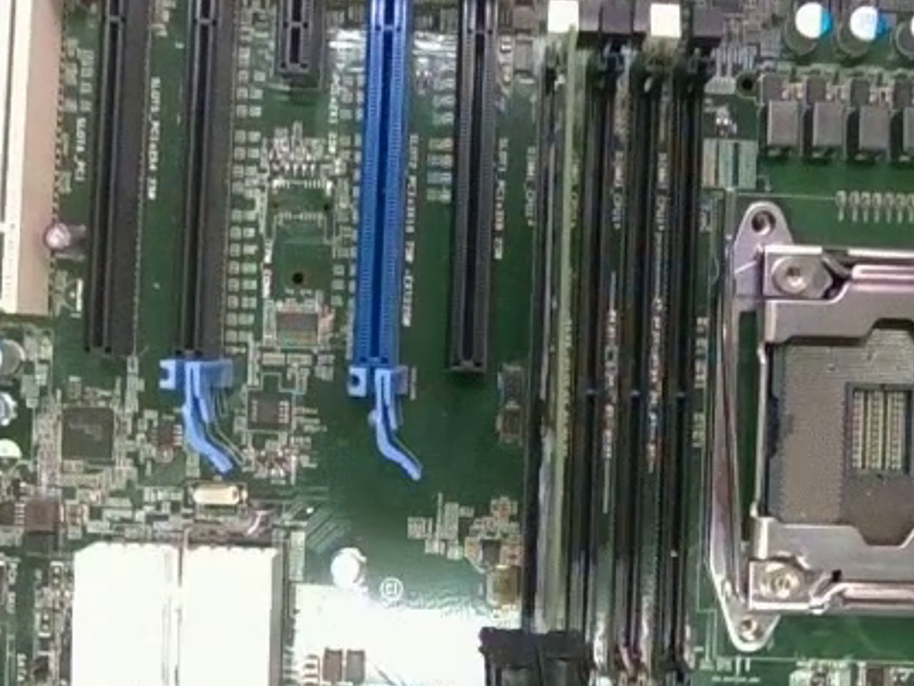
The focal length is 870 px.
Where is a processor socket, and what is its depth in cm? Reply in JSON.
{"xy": [884, 470], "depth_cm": 19.8}
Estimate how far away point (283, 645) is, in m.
0.197
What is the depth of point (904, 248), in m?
0.199
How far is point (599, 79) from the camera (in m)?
0.194
